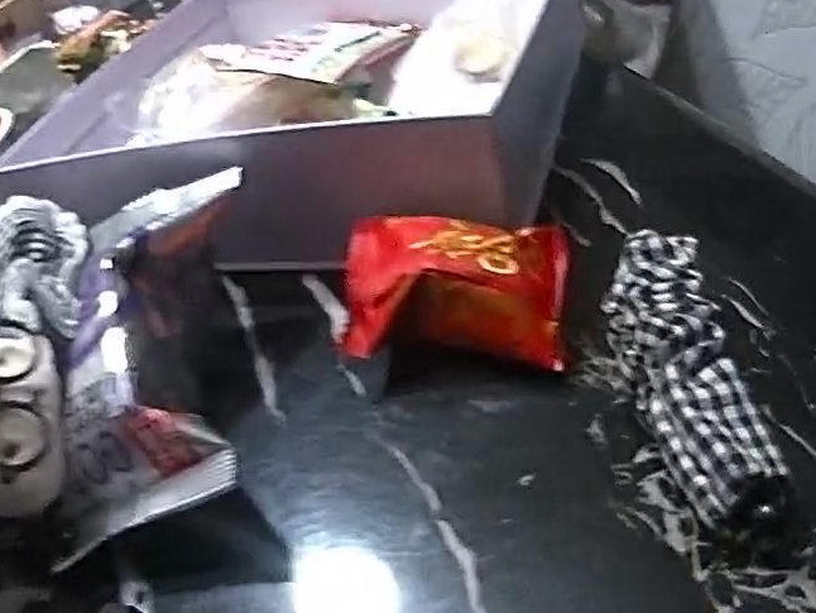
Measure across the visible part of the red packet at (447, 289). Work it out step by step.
Real size ≈ 6.4 cm
Endpoints: (346, 282), (562, 298)
Size in pixels = √((562 - 346)² + (298 - 282)²) = 217 px
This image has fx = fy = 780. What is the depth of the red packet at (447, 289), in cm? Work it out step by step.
Distance = focal length · real size / size in pixels = 780 · 6.4 / 217 = 23.0 cm
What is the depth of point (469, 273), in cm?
21.4
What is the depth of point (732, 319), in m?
0.225
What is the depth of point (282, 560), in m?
0.196
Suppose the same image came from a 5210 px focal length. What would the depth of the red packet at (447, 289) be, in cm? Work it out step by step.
Distance = focal length · real size / size in pixels = 5210 · 6.4 / 217 = 153.7 cm
